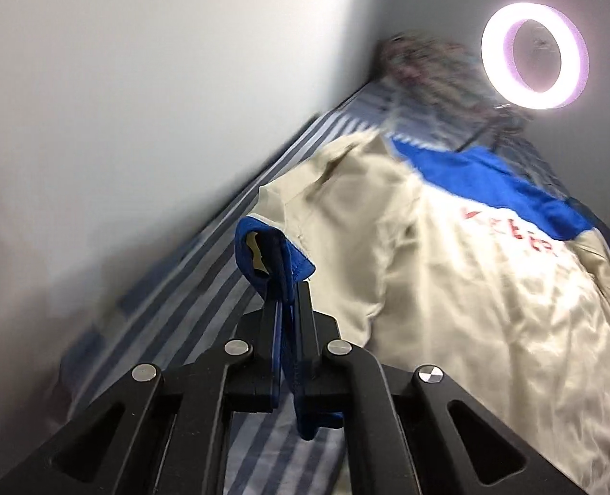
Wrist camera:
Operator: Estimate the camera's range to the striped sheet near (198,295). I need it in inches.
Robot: The camera is 9.9 inches from the striped sheet near (198,295).
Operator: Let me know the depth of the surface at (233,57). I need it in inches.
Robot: Approximately 9.7 inches.
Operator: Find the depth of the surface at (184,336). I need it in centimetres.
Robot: The depth is 22.1 centimetres.
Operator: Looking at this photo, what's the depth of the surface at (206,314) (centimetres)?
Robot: That's 23.8 centimetres.
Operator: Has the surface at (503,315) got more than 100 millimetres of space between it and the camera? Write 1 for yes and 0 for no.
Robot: 1
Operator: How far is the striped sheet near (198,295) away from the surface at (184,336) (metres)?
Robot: Roughly 0.043 metres in a straight line.
